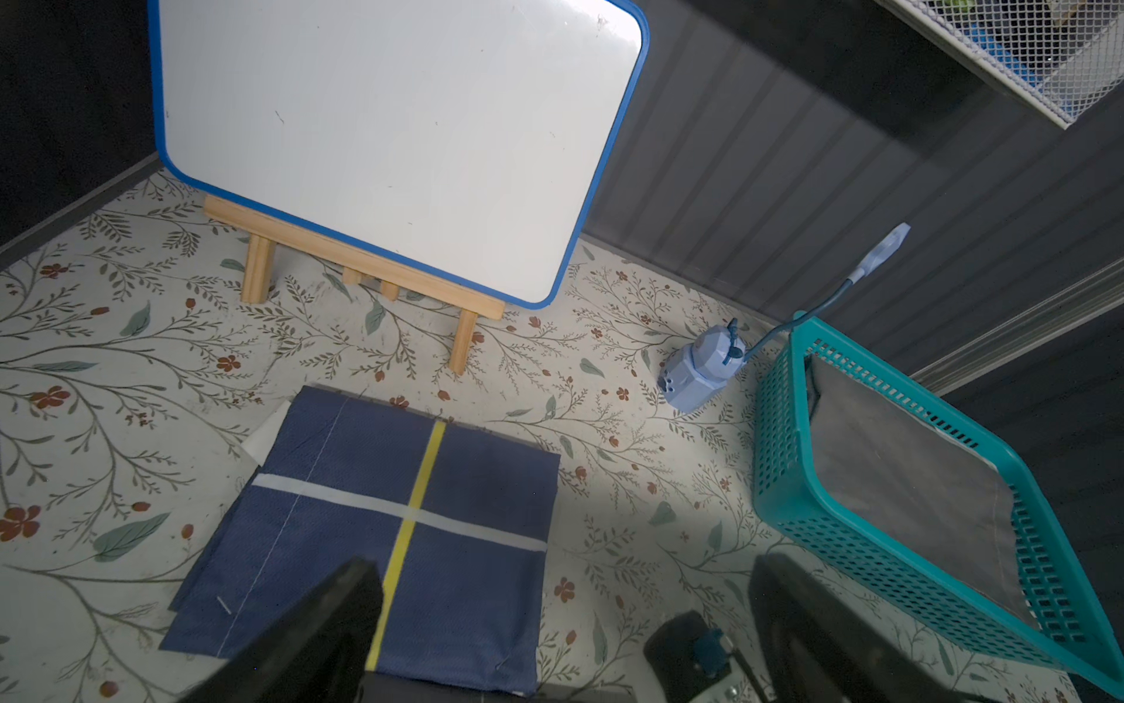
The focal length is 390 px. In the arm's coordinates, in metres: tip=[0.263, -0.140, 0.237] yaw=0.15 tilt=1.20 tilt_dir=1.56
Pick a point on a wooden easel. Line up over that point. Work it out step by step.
Wooden easel: pixel (271, 232)
Spot straight below the gripper: (430, 655)
Gap right in the picture ≈ -0.176 m
Gap up in the picture ≈ 0.234 m
Picture right, in the arm's axes = (cos(yaw), sin(yaw)) = (cos(0.15), sin(0.15)) = (0.989, 0.149)
Picture up, in the arm's axes = (-sin(yaw), cos(yaw)) = (-0.149, 0.989)
Move = gap right · picture right + gap up · picture up = -0.176 · (0.989, 0.149) + 0.234 · (-0.149, 0.989) = (-0.209, 0.205) m
Goal = tip + move = (0.263, -0.140) + (-0.209, 0.205) = (0.054, 0.065) m
Length of the move = √((-0.209)² + 0.205²) = 0.293 m
Lined up before moving (within 0.02 m)? 0.293 ≥ 0.02, so no
